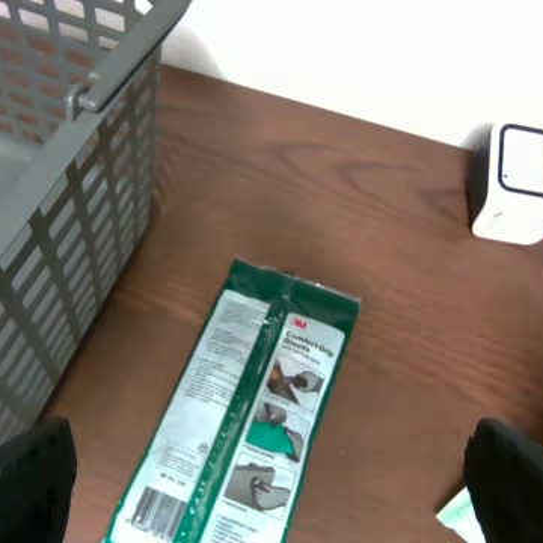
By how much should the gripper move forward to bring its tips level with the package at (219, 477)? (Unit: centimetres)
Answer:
22.0 cm
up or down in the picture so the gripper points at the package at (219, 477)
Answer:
down
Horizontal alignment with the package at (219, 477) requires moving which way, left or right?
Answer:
left
